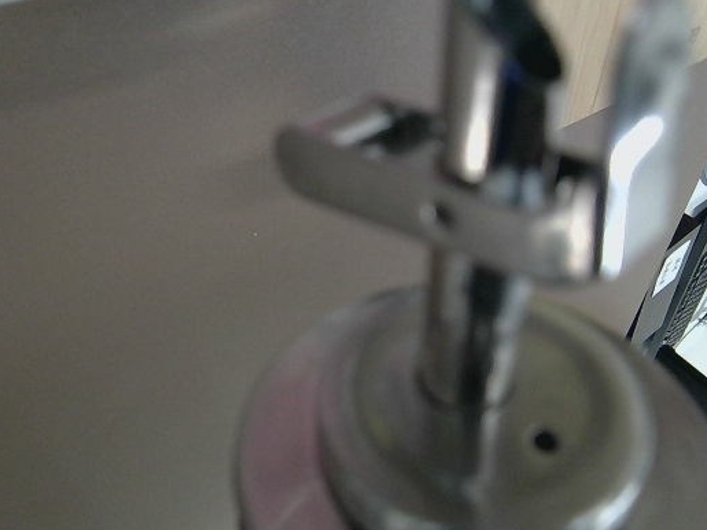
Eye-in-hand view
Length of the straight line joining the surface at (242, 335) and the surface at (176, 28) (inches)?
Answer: I'd say 6.2 in.
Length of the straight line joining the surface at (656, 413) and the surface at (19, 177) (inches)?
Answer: I'd say 7.7 in.
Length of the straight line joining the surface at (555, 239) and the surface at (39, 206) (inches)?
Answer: I'd say 7.2 in.
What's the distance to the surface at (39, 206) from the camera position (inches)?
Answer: The depth is 8.5 in.
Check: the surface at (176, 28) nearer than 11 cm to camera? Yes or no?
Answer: no
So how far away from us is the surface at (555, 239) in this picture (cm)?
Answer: Close to 9.3 cm.
